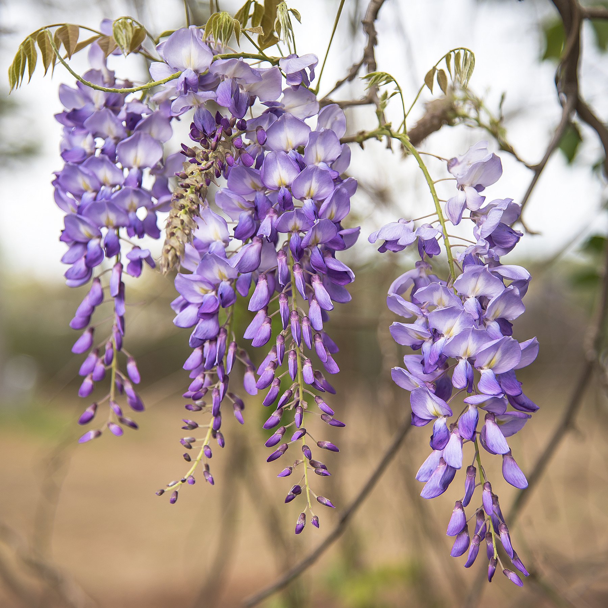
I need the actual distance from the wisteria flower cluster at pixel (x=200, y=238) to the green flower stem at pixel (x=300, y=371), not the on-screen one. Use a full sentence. Taking depth into account, the wisteria flower cluster at pixel (x=200, y=238) and the green flower stem at pixel (x=300, y=371) are 9.4 cm apart.
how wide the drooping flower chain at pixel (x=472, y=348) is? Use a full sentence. The width of the drooping flower chain at pixel (x=472, y=348) is 7.1 cm.
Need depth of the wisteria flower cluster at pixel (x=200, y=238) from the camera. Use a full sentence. Measured from the camera, the wisteria flower cluster at pixel (x=200, y=238) is 45.3 cm away.
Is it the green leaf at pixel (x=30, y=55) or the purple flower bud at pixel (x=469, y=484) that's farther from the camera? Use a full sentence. Given the green leaf at pixel (x=30, y=55) and the purple flower bud at pixel (x=469, y=484), the farther one from the lens is the green leaf.
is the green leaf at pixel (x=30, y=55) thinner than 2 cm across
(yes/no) yes
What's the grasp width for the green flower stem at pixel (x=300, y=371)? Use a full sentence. The green flower stem at pixel (x=300, y=371) is approximately 0.2 cm in width.
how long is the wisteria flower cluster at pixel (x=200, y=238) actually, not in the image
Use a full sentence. End to end, the wisteria flower cluster at pixel (x=200, y=238) spans about 27.7 cm.
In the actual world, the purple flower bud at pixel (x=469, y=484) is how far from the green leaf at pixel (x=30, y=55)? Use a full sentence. Measured in 3D, the distance from the purple flower bud at pixel (x=469, y=484) to the green leaf at pixel (x=30, y=55) is 36.0 cm.
